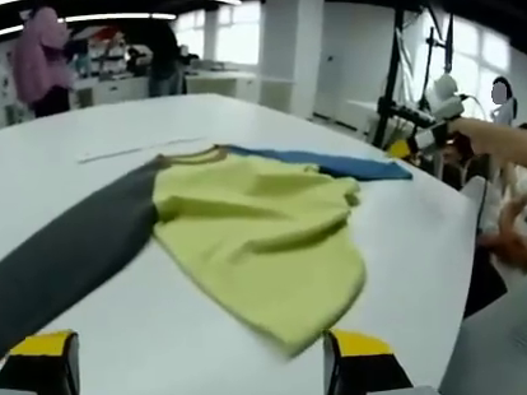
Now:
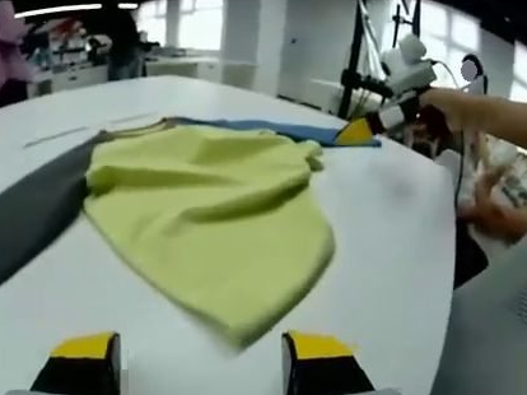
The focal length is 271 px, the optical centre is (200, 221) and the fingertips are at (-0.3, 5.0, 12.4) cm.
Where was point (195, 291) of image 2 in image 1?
[256, 311]
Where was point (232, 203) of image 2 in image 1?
[285, 237]
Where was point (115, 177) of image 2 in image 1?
[181, 206]
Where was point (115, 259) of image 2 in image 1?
[186, 280]
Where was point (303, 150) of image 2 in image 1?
[343, 188]
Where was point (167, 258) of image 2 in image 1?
[232, 282]
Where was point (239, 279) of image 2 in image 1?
[290, 303]
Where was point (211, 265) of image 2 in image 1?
[269, 291]
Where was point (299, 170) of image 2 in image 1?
[339, 208]
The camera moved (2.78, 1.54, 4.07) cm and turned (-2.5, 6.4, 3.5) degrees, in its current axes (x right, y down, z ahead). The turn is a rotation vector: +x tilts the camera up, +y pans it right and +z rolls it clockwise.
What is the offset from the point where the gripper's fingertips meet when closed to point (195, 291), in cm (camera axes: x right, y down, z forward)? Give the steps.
Same point in image 1: (256, 311)
Lens distortion: too large to triangulate
Depth ≈ 16.3 cm
Right of the camera = (x - centre x) × depth / focal length = (195 - 200) × 16.3 / 271 = -0.3 cm
Down from the camera = (y - centre y) × depth / focal length = (291 - 221) × 16.3 / 271 = 4.2 cm
From the fingertips = (right, down, depth) - fingertips = (-0.3, 4.2, 16.3) - (-0.3, 5.0, 12.4) = (0.0, -0.8, 3.9) cm
Between the fingers? no
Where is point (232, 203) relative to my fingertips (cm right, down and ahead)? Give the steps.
Same point in image 1: (285, 237)
Lens distortion: too large to triangulate
Depth ≈ 23.1 cm
Right of the camera = (x - centre x) × depth / focal length = (232 - 200) × 23.1 / 271 = 2.7 cm
Down from the camera = (y - centre y) × depth / focal length = (203 - 221) × 23.1 / 271 = -1.5 cm
From the fingertips = (right, down, depth) - fingertips = (2.7, -1.5, 23.1) - (-0.3, 5.0, 12.4) = (3.0, -6.5, 10.7) cm
Between the fingers? no
